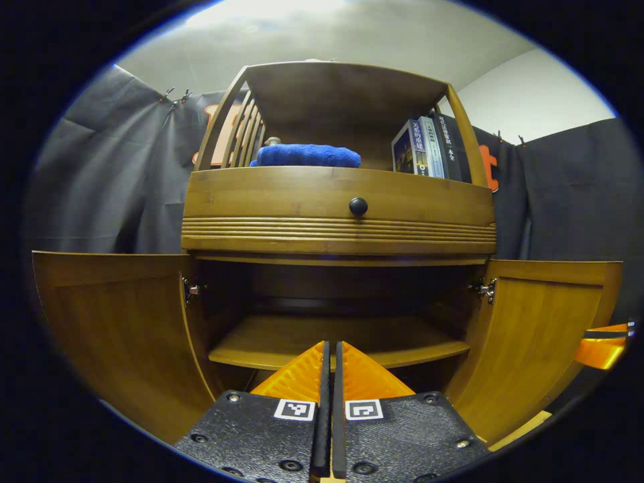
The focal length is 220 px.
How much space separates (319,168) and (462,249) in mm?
237

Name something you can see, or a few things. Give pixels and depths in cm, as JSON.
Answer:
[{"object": "shoe cabinet", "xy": [337, 208], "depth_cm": 26.4}]

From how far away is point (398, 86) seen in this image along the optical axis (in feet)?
1.187

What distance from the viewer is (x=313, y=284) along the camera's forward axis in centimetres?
56.1

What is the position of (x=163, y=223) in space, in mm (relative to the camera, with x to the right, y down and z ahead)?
(-445, -59, 480)

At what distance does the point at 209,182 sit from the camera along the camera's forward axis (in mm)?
269

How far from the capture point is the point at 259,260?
0.907 feet

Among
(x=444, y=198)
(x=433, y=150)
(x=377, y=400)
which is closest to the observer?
(x=377, y=400)

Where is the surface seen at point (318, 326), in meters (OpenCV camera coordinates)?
(-0.011, 0.227, 0.471)

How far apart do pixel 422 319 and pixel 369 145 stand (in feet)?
1.864

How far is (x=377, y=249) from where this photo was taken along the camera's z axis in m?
0.260

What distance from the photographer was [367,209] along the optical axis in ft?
0.849

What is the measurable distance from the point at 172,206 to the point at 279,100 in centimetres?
44.1

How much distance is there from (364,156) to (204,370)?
689 mm

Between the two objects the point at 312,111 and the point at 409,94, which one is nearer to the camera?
the point at 409,94

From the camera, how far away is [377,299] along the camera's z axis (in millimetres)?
548

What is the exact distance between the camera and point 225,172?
269mm

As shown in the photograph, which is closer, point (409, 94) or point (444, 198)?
point (444, 198)
